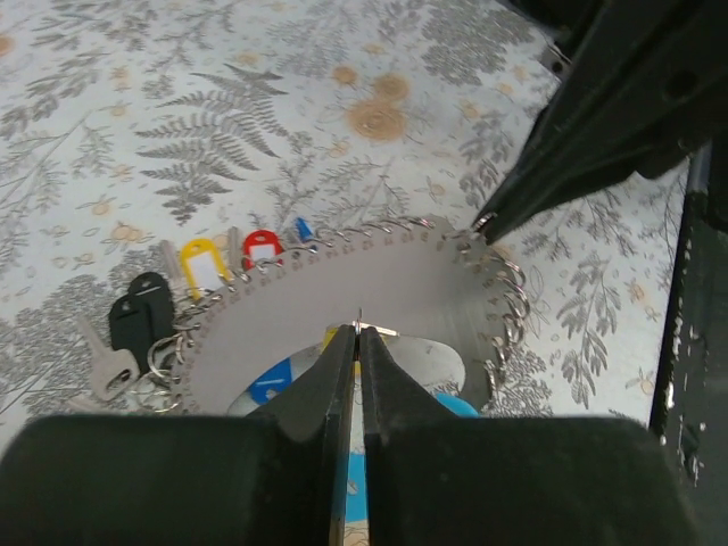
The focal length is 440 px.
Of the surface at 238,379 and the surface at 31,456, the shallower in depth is the surface at 31,456.
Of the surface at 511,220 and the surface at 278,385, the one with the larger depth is the surface at 278,385.
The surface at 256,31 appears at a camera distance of 376 millimeters.
